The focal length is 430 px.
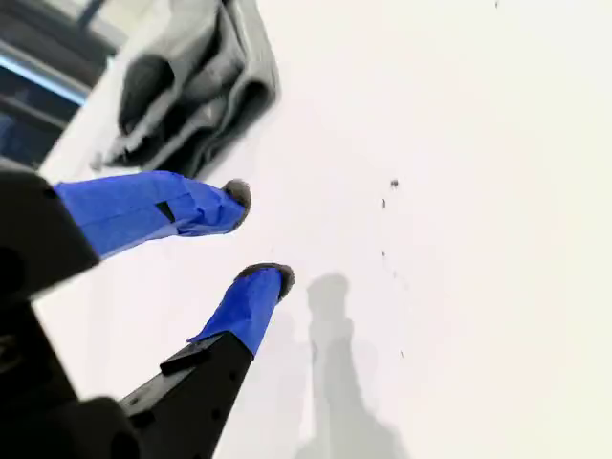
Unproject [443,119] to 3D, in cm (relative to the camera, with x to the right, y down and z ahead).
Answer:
(4.9, -4.1, 16.0)

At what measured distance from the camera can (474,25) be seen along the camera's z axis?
0.166m

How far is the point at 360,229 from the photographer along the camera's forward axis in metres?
0.169

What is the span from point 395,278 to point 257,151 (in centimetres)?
12.8

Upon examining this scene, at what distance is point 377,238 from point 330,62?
0.114 meters

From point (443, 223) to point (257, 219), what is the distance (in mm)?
102

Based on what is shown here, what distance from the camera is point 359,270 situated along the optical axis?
0.162 metres

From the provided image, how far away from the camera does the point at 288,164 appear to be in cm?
21.8

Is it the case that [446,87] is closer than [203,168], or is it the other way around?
[446,87]

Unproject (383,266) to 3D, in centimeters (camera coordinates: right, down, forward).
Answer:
(2.7, 1.3, 15.5)

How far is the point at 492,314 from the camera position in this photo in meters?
0.122

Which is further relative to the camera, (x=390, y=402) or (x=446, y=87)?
(x=446, y=87)

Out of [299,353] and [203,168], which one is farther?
[203,168]

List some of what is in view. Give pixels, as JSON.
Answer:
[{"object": "towel", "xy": [196, 96]}]

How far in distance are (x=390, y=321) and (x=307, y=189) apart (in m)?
0.079

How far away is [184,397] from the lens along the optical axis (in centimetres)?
8.3

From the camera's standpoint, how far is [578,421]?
0.325ft

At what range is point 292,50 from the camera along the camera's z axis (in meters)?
0.267
